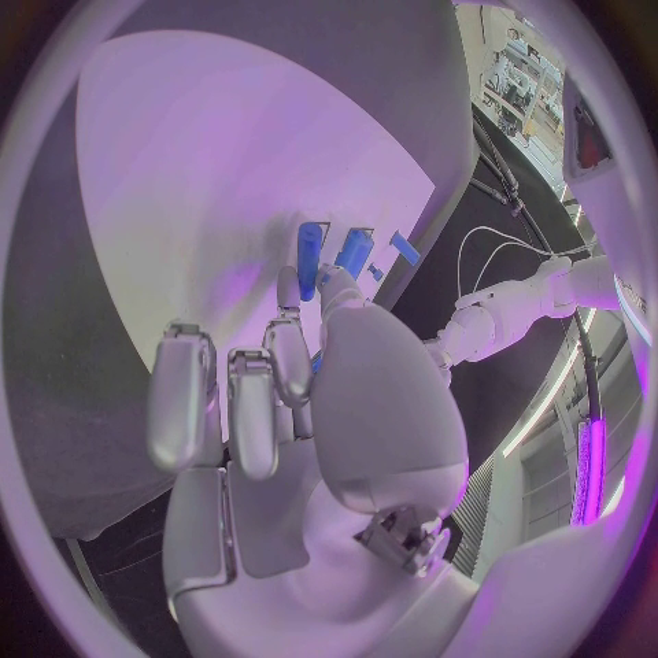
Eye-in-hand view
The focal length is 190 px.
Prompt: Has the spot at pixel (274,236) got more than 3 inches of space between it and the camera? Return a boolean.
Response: true

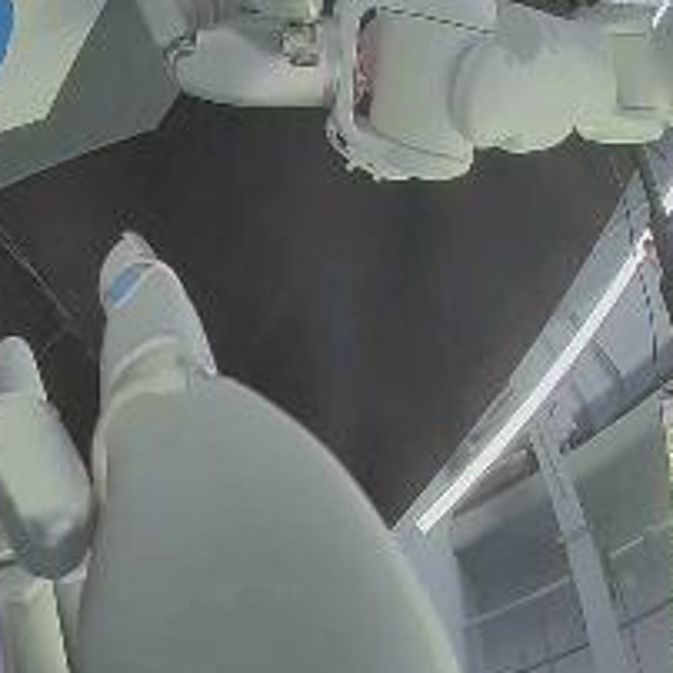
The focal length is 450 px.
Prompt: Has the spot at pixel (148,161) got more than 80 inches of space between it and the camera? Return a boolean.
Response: false

